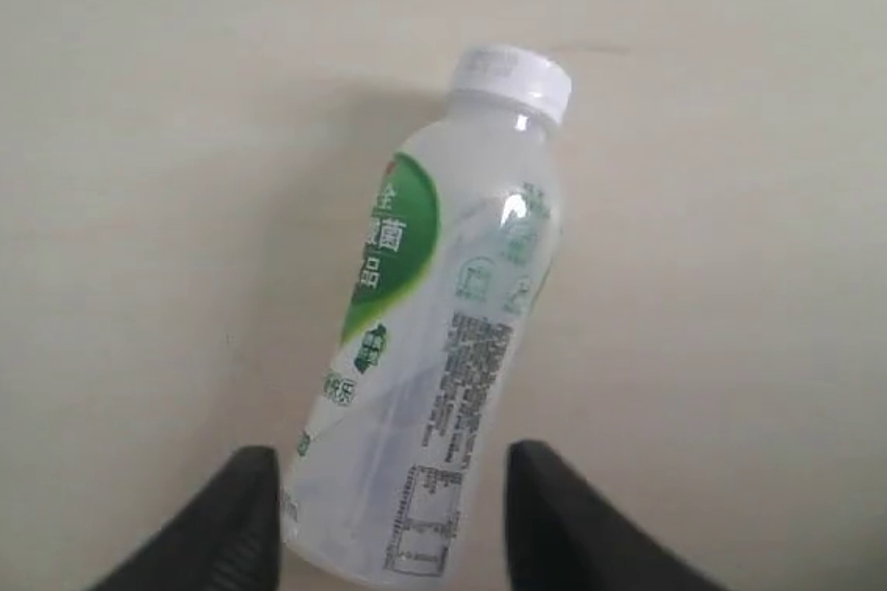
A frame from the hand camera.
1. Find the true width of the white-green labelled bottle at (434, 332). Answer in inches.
2
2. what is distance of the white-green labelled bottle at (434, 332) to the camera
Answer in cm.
24
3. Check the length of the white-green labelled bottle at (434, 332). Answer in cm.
18
